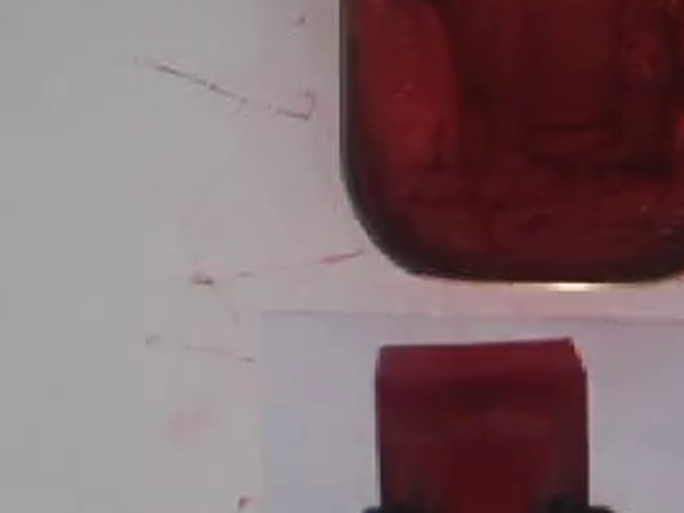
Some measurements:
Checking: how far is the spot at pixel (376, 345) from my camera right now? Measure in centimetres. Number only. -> 27.2
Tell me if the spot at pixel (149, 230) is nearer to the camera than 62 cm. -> Yes
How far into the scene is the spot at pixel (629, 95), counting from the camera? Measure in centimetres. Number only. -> 25.1
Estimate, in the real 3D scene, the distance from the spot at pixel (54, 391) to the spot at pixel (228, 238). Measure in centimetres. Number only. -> 5.4
